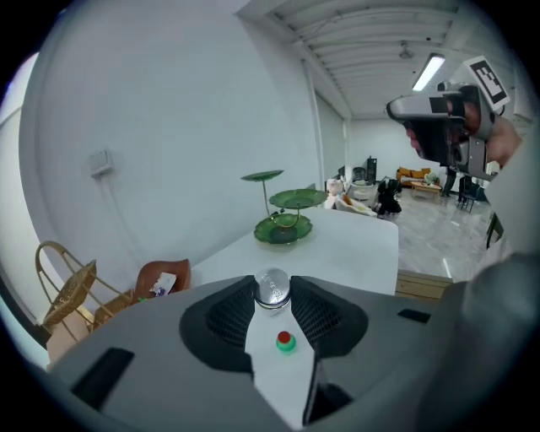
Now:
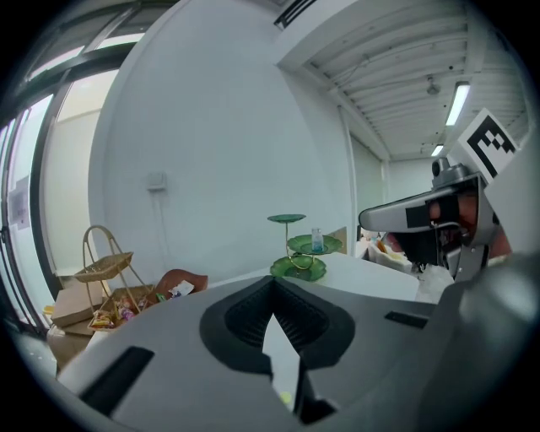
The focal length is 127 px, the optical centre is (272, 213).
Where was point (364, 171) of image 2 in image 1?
[327, 129]
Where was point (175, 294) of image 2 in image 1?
[158, 293]
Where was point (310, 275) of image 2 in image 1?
[295, 232]
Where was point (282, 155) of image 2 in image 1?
[245, 109]
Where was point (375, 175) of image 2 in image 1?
[337, 132]
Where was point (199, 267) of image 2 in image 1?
[175, 251]
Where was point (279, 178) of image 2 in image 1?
[245, 135]
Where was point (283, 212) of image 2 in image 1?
[258, 170]
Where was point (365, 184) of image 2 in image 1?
[329, 142]
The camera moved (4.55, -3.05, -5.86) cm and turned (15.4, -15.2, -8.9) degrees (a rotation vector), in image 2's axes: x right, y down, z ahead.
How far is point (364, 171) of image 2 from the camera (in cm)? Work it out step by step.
Same point in image 1: (327, 129)
Lens distortion: too large to triangulate
Estimated depth ≈ 246.5 cm
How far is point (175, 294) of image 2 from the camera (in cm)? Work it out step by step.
Same point in image 1: (158, 293)
Lens distortion: too large to triangulate
Estimated depth ≈ 35.9 cm
